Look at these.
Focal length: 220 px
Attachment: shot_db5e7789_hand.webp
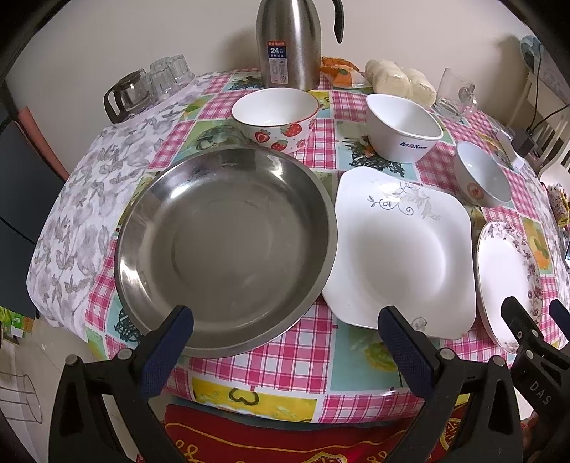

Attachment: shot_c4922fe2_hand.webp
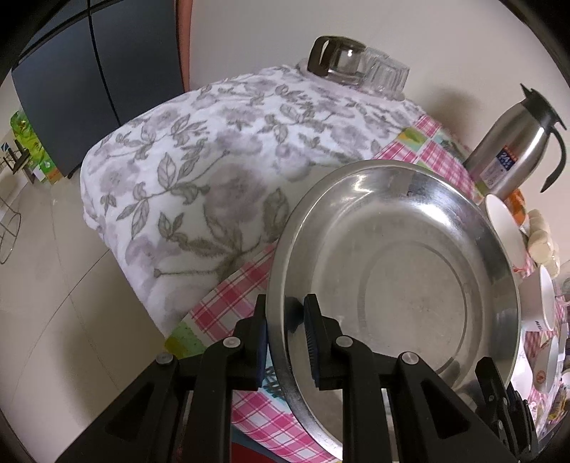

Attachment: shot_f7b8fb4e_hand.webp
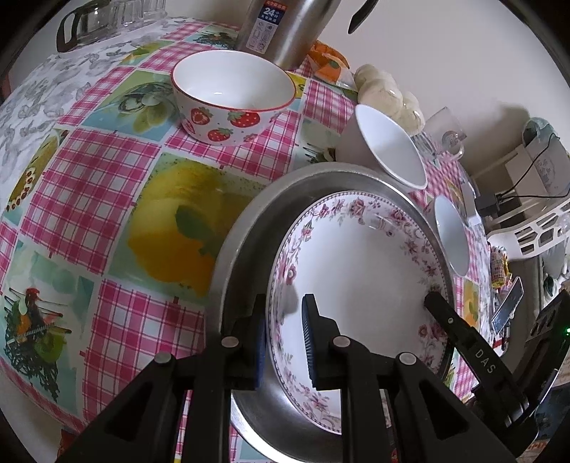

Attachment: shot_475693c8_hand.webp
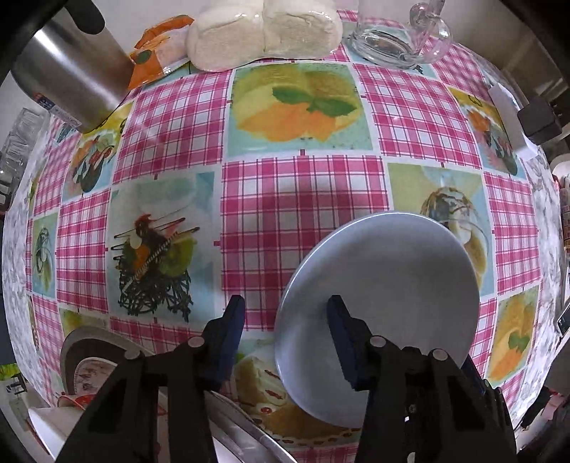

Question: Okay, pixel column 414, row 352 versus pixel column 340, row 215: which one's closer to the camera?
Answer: Pixel column 414, row 352

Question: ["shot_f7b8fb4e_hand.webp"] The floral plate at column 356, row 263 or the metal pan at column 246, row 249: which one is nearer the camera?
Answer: The metal pan

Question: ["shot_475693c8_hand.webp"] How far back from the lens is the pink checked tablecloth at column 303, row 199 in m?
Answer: 0.151 m

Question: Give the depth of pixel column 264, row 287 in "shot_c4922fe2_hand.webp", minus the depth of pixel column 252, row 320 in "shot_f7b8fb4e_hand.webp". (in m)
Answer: 0.077 m

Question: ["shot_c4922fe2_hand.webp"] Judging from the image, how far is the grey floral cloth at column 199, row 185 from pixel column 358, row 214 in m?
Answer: 0.162 m

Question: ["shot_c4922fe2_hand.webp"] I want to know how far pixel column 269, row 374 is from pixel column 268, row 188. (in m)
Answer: 0.174 m

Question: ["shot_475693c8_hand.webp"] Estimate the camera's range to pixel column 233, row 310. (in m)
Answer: 0.098 m

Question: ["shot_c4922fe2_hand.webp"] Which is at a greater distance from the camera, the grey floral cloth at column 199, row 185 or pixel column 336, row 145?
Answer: Pixel column 336, row 145

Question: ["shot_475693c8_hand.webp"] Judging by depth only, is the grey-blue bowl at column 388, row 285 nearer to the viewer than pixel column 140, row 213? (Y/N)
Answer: Y

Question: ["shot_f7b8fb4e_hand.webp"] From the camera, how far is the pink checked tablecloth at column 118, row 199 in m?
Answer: 0.139 m

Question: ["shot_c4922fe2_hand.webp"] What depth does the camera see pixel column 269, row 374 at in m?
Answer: 0.138 m

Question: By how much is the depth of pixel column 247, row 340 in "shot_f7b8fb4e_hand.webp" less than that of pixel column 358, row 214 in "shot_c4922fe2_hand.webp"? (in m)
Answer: 0.082 m

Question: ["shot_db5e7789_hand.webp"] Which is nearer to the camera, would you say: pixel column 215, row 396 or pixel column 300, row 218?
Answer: Pixel column 215, row 396

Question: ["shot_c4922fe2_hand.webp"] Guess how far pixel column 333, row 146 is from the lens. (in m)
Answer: 0.267 m

